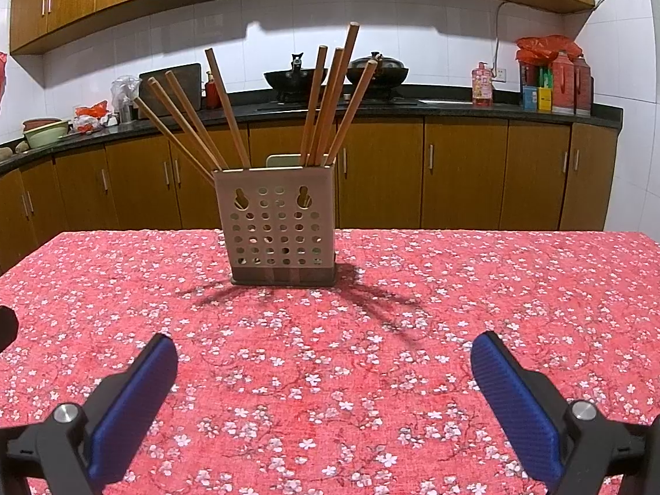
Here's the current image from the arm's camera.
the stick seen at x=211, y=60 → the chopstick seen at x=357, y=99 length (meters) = 0.14
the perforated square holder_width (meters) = 0.13
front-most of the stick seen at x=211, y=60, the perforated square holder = stick
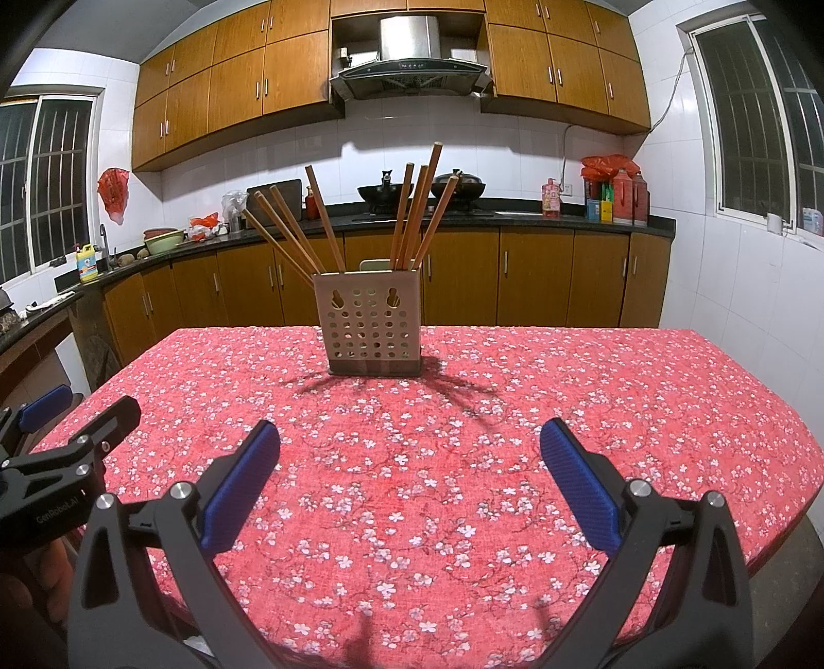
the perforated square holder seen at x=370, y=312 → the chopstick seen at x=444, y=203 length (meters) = 0.16
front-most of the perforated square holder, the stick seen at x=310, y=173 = stick
